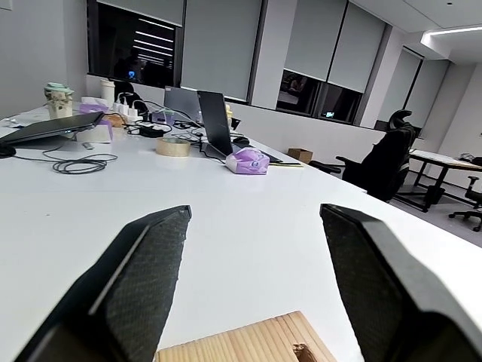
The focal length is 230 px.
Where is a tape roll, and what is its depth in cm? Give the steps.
Pixel: (175, 147)
Edges: (156, 147), (190, 147)
Span in the image = 190 - 156 = 34 px
True span ≈ 10.9 cm
Distance from the camera = focal length × true span / span in the image = 230 × 10.9 / 34 = 73.7 cm
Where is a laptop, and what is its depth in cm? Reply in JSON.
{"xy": [212, 102], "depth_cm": 87.9}
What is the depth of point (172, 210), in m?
0.087
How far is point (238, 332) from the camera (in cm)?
19.5
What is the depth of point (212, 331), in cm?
21.4
